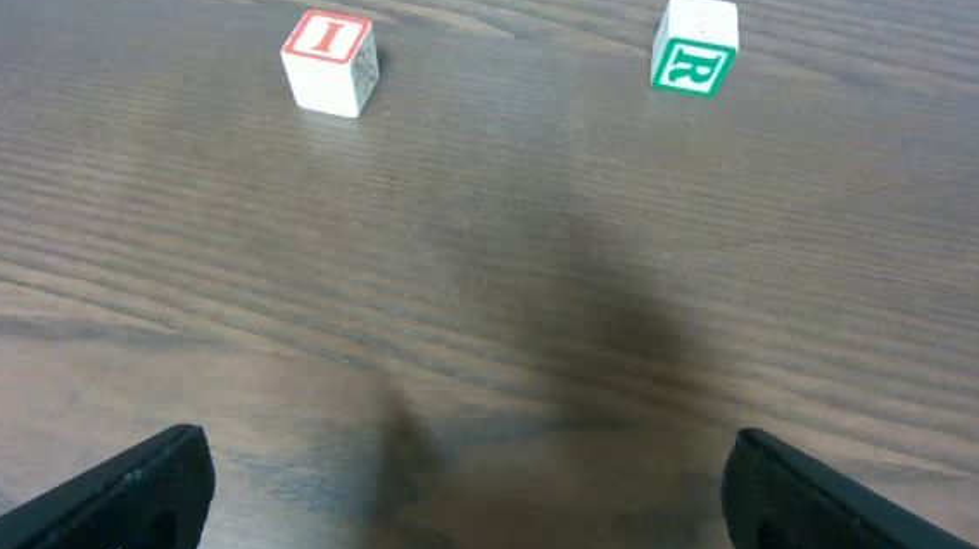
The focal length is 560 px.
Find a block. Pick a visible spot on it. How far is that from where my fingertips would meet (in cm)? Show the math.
Where the fingertips would meet: pixel (458, 457), depth ≈ 9.5 cm
Block: pixel (330, 59), depth ≈ 22.6 cm
Forward = object depth - fingertip depth = 22.6 - 9.5 = 13.1 cm
Right of the fingertips ≈ -5.3 cm
Down from the fingertips ≈ -11.5 cm
Distance = √(forward² + right² + down²) = √(13.1² + (-5.3)² + (-11.5)²) = 18.2 cm
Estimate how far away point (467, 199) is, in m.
0.229
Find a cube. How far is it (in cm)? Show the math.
Pixel: (694, 49)
Edges: (656, 39), (736, 52)
Apparent size = √((736 - 656)² + (52 - 39)²) = 81 px
Real size ≈ 3.4 cm
Depth = focal length × real size / apparent size = 560 × 3.4 / 81 = 23.5 cm
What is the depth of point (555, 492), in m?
0.174
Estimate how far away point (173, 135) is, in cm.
24.5
